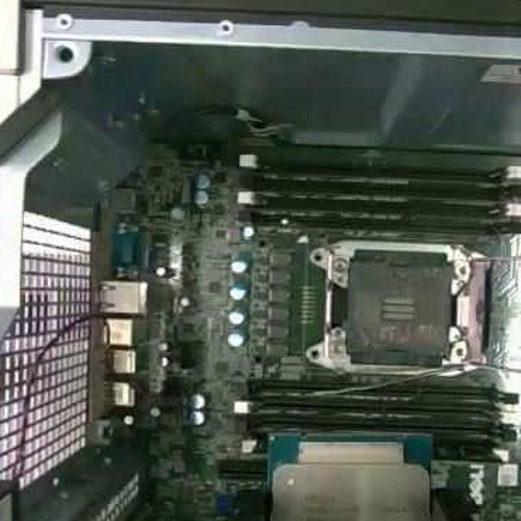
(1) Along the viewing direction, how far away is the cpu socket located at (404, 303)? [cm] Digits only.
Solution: 32.1
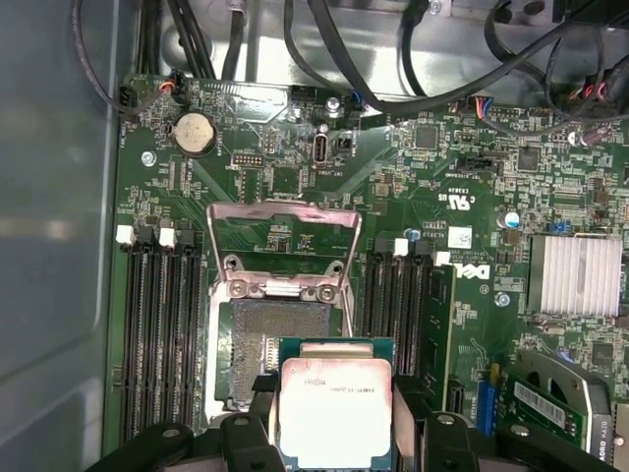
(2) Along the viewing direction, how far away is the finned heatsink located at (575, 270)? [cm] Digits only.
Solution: 20.8
